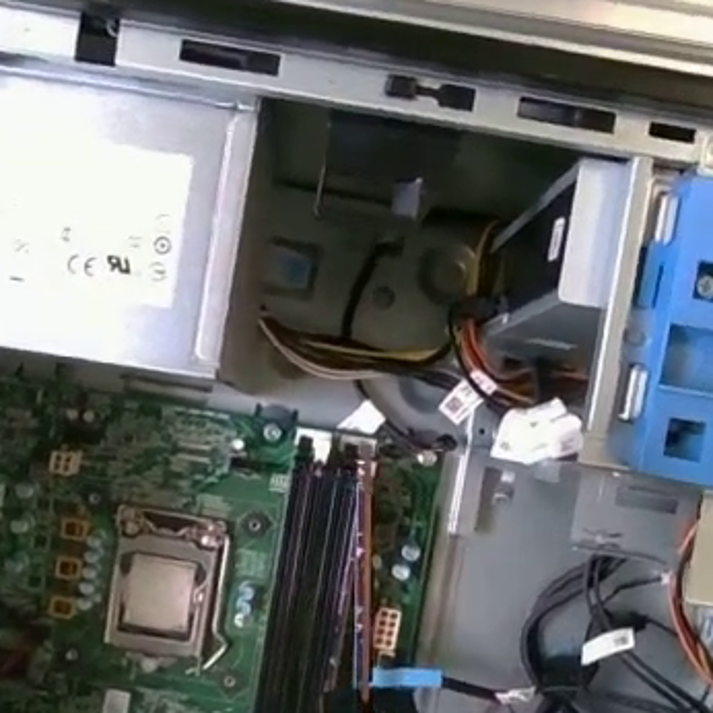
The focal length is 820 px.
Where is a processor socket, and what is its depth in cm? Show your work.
Location: (165, 594)
Endpoints: (157, 656), (174, 513)
Apparent size = √((174 - 157)² + (656 - 513)²) = 144 px
Real size ≈ 6.7 cm
Depth = focal length × real size / apparent size = 820 × 6.7 / 144 = 38.2 cm
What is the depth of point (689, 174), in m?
0.22
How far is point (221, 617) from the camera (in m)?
0.38
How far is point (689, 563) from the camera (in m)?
0.23
